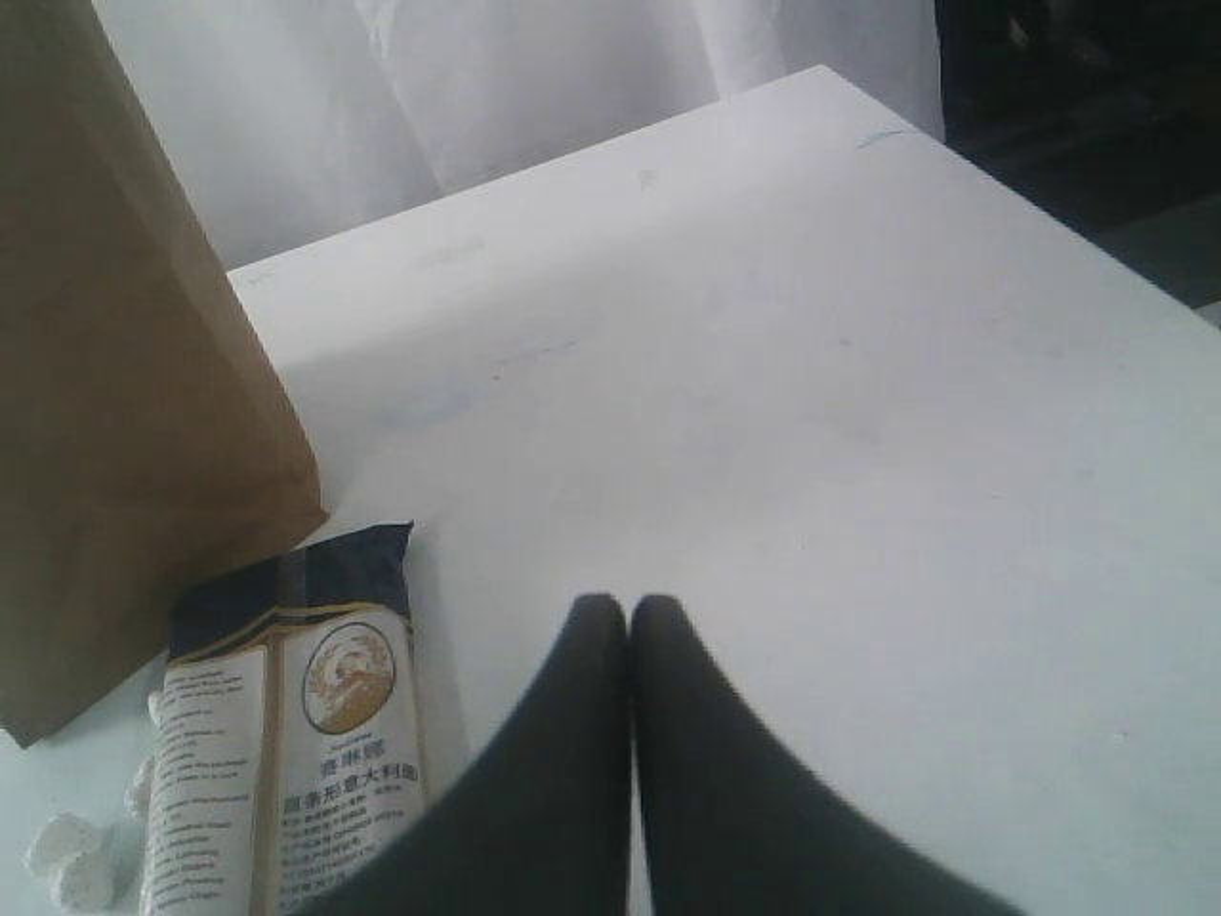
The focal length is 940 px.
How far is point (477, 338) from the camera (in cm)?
51.1
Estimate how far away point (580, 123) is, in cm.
73.3
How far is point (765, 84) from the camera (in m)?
0.705
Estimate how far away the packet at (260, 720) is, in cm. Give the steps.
Actual size ≈ 8.3 cm
Opposite edges: (163, 720), (418, 720)
Apparent size = 418 - 163 = 255 px
Depth = focal length · actual size / apparent size = 940 · 8.3 / 255 = 30.6 cm
